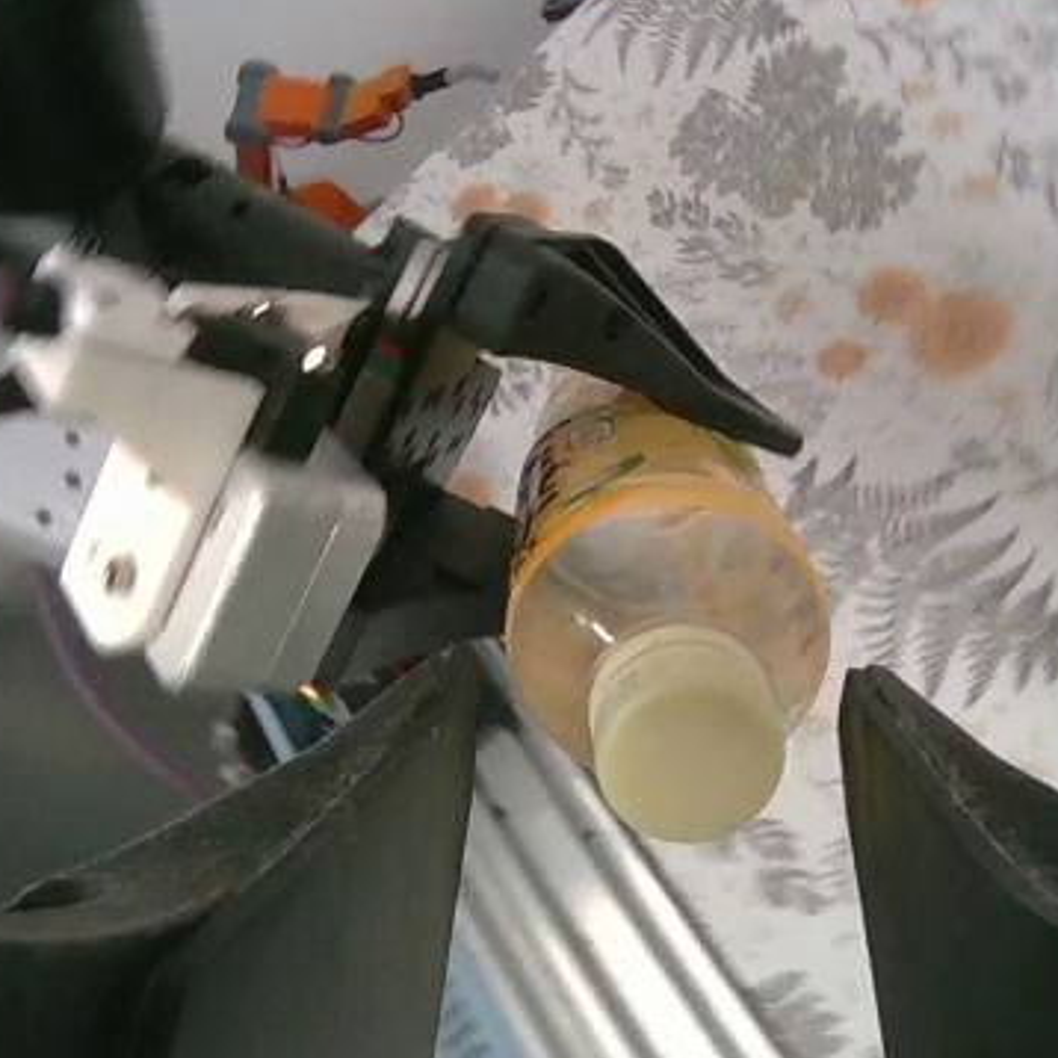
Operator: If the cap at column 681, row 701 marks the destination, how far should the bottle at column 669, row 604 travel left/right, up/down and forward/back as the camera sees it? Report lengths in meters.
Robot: right: 0.002 / down: 0.013 / back: 0.032
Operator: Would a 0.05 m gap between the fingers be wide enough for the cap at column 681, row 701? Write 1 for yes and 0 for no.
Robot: 1
